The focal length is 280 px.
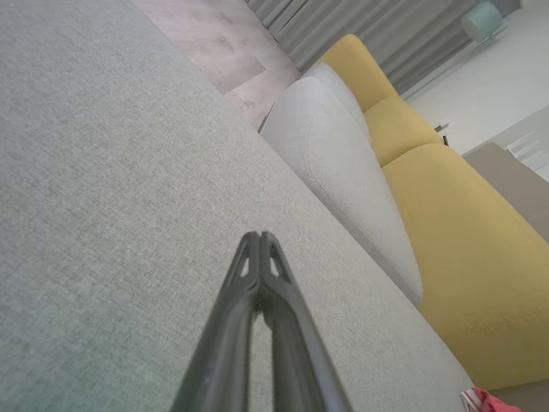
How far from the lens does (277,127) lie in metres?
0.916

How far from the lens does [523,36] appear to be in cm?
234.3

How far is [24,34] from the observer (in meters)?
0.161

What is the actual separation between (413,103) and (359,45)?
32.70 inches

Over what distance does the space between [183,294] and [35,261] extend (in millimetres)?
68

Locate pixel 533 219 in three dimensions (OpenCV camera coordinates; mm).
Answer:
(1036, 54, 1137)

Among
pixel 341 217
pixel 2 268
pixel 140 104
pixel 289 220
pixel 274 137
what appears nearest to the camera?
pixel 2 268

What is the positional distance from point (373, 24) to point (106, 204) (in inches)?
145.99

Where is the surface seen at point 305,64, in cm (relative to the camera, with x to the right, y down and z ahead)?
(36.1, -166.0, 336.6)

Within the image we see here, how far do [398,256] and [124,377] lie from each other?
2.375 ft

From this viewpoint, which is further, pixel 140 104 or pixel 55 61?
pixel 140 104

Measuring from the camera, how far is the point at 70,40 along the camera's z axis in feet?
0.617

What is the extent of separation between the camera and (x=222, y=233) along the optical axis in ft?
0.634

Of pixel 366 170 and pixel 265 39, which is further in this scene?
pixel 265 39

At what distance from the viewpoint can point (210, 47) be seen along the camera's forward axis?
1503 mm

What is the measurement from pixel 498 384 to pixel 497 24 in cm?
305.3

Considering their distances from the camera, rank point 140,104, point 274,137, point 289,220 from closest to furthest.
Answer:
point 140,104 < point 289,220 < point 274,137

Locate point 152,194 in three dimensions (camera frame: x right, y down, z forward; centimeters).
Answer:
(-7.5, -0.7, 16.6)

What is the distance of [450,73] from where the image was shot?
282.3 cm

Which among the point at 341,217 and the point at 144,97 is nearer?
the point at 144,97

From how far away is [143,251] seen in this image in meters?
0.142

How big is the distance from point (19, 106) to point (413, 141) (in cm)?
178.6

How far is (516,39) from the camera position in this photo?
7.847 ft
